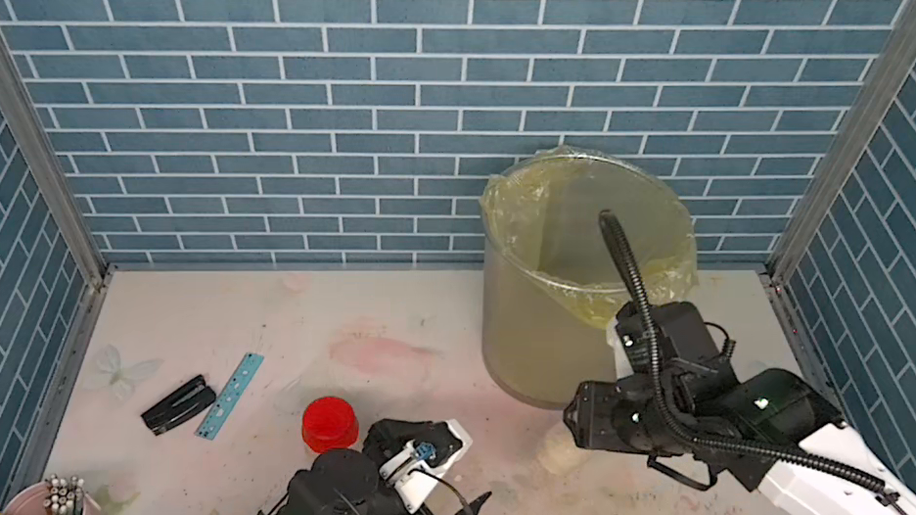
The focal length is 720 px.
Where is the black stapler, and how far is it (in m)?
(190, 398), 1.030 m
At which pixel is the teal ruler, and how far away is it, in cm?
(234, 391), 107.4 cm
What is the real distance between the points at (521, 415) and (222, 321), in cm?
49.6
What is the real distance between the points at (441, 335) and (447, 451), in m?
0.52
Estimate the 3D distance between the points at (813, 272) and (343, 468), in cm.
95.6
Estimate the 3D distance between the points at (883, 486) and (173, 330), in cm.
97.4
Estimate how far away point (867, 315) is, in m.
1.05
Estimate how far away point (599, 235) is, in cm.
62.0
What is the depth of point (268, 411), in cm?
106.1
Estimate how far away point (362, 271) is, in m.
1.26
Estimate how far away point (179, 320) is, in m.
1.16
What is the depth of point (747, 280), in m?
1.23
